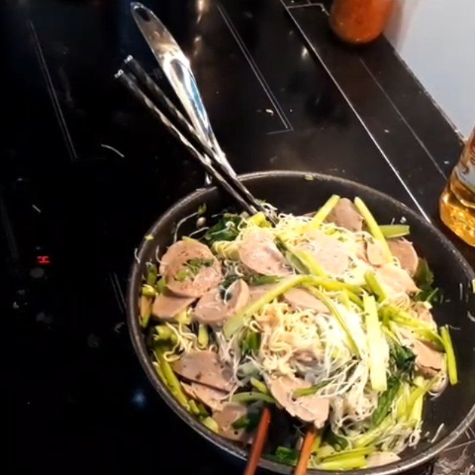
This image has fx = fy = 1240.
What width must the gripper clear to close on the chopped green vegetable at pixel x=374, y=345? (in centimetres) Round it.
Around 1 centimetre, I'd say.

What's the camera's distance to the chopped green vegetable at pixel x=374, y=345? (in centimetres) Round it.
The chopped green vegetable at pixel x=374, y=345 sits about 88 centimetres away.

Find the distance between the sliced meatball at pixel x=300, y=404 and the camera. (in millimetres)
Depth: 853 millimetres.

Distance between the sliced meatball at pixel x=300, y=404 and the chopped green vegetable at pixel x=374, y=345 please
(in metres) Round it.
I'd say 0.07 metres.

